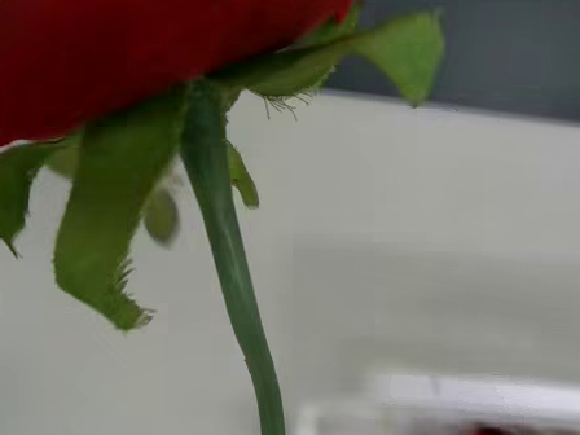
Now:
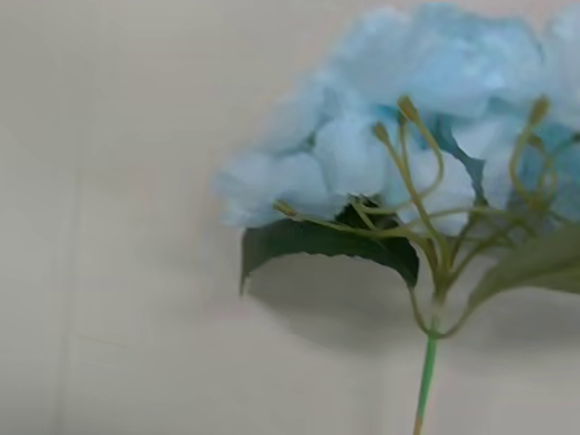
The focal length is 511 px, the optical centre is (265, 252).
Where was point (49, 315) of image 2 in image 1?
out of view
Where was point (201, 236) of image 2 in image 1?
out of view
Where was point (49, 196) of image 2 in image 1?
out of view
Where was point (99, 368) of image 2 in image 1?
out of view
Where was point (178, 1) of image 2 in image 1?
out of view
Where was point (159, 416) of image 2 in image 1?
out of view
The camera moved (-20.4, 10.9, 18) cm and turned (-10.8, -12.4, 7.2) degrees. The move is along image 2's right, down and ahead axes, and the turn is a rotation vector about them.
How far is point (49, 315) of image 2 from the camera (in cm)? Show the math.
In image 1: out of view, so can't triangulate
Estimated depth ≈ 29.2 cm
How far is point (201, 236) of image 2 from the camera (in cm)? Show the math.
In image 1: out of view, so can't triangulate
Estimated depth ≈ 27.0 cm
